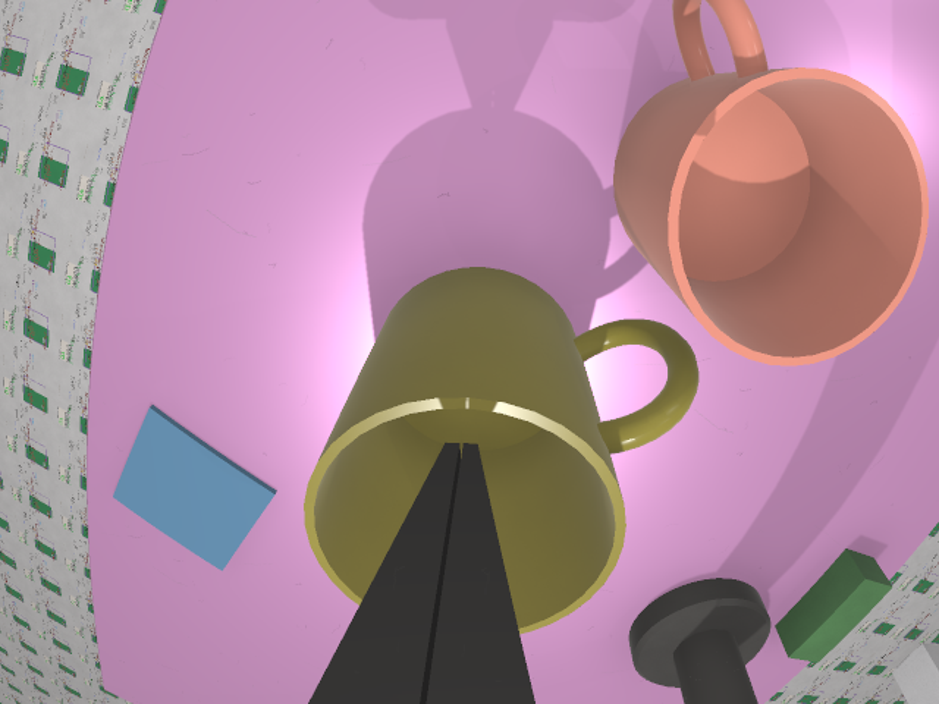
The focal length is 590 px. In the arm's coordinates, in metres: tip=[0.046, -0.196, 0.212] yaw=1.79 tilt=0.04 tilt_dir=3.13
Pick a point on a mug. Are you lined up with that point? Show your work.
Mug: pixel (528, 470)
Spot straight below the gripper: (480, 294)
Offset right in the picture ≈ 0.022 m
Offset up in the picture ≈ -0.070 m
Picture right, in the arm's axes = (cos(yaw), sin(yaw)) = (cos(1.79), sin(1.79)) = (-0.217, 0.976)
Picture up, in the arm's axes = (-sin(yaw), cos(yaw)) = (-0.976, -0.217)
Move = offset right × picture right + offset up × picture up = 0.022 × (-0.217, 0.976) + (-0.070) × (-0.976, -0.217) = (0.064, 0.037) m
New position = tip + move = (0.046, -0.196) + (0.064, 0.037) = (0.110, -0.159) m
Distance to move = √(0.064² + 0.037²) = 0.074 m
Lined up (within 0.02 m)? 0.074 ≥ 0.02, so no
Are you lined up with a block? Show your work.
Block: pixel (832, 606)
Spot straight below the gripper: (480, 294)
Offset right in the picture ≈ 0.217 m
Offset up in the picture ≈ -0.184 m
Picture right, in the arm's axes = (cos(yaw), sin(yaw)) = (cos(1.79), sin(1.79)) = (-0.217, 0.976)
Picture up, in the arm's axes = (-sin(yaw), cos(yaw)) = (-0.976, -0.217)
Move = offset right × picture right + offset up × picture up = 0.217 × (-0.217, 0.976) + (-0.184) × (-0.976, -0.217) = (0.132, 0.252) m
New position = tip + move = (0.046, -0.196) + (0.132, 0.252) = (0.178, 0.056) m
Distance to move = √(0.132² + 0.252²) = 0.284 m
Lined up (within 0.02 m)? 0.284 ≥ 0.02, so no
